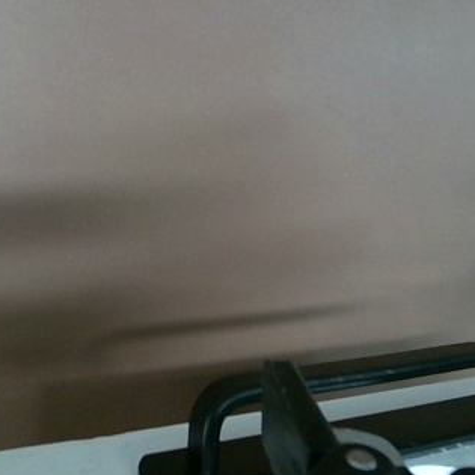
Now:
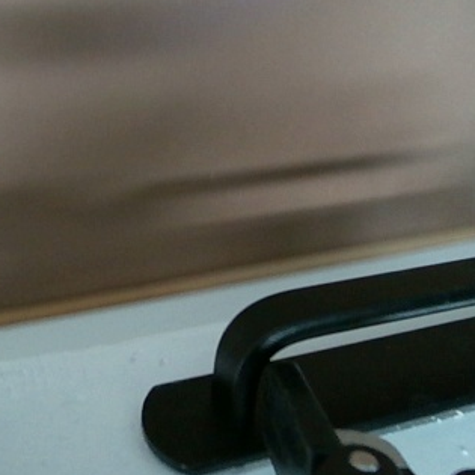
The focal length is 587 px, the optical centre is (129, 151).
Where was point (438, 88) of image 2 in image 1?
[344, 337]
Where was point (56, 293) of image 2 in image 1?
out of view
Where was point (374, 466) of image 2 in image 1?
on the gripper
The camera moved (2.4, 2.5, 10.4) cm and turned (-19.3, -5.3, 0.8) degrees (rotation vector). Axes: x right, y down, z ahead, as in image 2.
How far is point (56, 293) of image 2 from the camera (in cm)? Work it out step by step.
In image 1: out of view, so can't triangulate
Estimated depth ≈ 31.5 cm
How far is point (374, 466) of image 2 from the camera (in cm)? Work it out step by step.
In image 1: it moves with the camera, so can't triangulate
Estimated depth ≈ 10.1 cm
